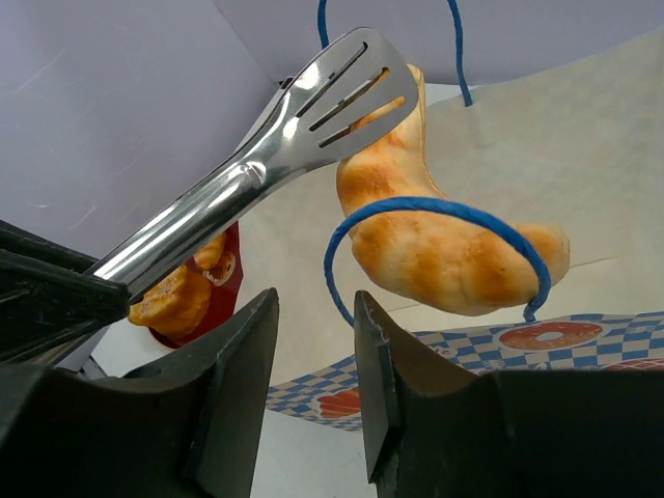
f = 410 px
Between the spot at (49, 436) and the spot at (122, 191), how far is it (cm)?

82.2 centimetres

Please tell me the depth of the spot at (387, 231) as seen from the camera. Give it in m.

0.161 metres

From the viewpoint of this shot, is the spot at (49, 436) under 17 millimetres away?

nope

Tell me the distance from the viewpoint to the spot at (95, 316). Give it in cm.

16.1 centimetres

